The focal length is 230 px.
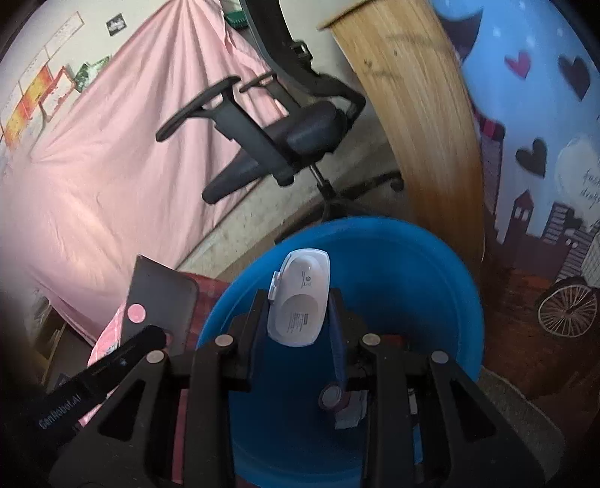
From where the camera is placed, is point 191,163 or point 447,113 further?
point 191,163

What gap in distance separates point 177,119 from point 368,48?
42.6 cm

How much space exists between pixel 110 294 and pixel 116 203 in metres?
0.545

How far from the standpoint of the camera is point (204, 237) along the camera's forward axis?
1.150m

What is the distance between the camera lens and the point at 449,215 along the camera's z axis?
1.677 ft

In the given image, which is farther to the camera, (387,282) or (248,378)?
(387,282)

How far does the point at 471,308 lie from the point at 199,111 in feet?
1.721

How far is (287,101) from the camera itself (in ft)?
2.652

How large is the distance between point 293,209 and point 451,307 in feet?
3.855

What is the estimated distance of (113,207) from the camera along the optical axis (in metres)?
0.881

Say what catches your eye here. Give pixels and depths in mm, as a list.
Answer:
- small label (302, 323): 112 mm

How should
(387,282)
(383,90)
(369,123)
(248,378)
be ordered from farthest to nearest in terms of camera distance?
(369,123), (383,90), (387,282), (248,378)

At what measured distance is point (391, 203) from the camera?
89.2 cm

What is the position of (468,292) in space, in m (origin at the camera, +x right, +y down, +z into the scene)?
(0.115, 0.035, 0.120)

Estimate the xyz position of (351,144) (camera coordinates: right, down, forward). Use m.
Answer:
(0.309, -0.537, 1.209)

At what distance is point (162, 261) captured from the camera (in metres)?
1.077

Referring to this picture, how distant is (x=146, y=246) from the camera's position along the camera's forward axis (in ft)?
3.338

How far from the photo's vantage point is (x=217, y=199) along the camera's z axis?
60.1 centimetres
